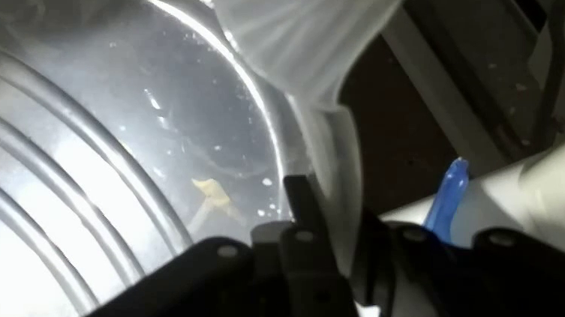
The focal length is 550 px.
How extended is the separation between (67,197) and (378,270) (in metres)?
0.121

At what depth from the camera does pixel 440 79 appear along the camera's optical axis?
1095mm

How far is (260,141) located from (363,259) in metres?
0.064

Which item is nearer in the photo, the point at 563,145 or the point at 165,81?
the point at 165,81

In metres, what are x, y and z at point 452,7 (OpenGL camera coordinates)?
(0.311, 0.281, -1.052)

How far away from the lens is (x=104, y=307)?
0.099 meters

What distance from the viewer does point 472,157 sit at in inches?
41.56

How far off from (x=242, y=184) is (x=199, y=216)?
0.020 metres

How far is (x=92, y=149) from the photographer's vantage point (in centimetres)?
19.5

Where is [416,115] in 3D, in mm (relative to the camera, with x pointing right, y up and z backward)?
(265, 86, -1136)

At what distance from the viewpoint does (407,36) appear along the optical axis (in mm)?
1122

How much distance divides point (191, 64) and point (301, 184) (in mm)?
61

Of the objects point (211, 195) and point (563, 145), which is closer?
point (211, 195)

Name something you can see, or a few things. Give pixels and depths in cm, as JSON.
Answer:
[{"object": "dustpan", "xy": [97, 112], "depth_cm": 19.4}]

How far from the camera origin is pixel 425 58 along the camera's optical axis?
43.70 inches

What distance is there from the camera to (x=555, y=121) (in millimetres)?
911

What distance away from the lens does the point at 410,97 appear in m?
1.146

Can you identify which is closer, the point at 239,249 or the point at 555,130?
the point at 239,249
